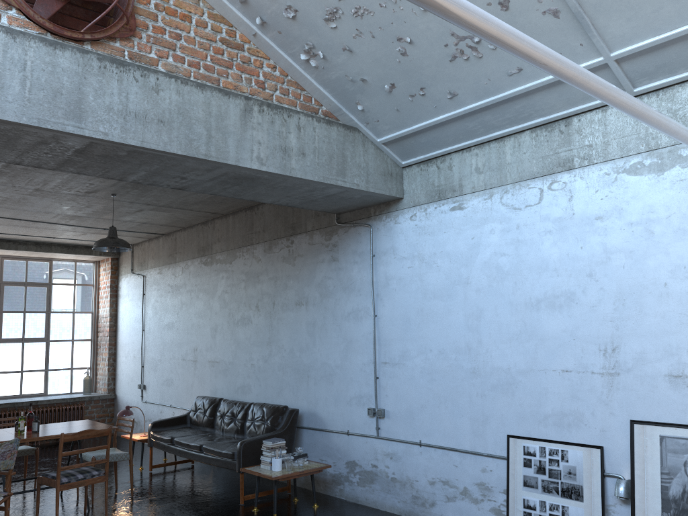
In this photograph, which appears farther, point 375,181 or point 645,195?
point 375,181

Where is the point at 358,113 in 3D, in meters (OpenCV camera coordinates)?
(0.15, -1.48, 6.10)

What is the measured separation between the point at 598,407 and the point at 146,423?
882 centimetres

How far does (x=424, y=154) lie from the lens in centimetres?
637

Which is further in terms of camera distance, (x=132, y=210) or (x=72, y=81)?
(x=132, y=210)

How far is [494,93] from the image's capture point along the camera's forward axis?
5.27 m

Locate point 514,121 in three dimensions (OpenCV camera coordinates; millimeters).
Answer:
(1575, -1258, 5510)

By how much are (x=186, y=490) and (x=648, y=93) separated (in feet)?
22.4

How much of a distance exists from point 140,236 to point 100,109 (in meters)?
7.21

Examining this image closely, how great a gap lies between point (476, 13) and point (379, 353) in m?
4.97

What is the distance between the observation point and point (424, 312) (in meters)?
6.31

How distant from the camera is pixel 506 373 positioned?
217 inches

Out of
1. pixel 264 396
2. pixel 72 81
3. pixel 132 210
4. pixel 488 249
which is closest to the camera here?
pixel 72 81

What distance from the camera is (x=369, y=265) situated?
22.9 feet

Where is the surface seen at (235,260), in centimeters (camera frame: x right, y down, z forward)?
(-168, 4, 924)

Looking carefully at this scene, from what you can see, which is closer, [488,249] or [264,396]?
[488,249]

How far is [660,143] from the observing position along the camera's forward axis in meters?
4.63

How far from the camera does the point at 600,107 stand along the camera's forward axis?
16.5 feet

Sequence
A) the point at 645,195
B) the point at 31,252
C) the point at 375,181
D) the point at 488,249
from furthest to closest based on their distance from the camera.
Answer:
the point at 31,252 → the point at 375,181 → the point at 488,249 → the point at 645,195

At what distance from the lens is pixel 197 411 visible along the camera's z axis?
9.01 m

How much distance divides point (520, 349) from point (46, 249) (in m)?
9.93

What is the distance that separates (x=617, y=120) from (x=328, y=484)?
516 cm

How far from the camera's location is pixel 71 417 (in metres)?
11.7
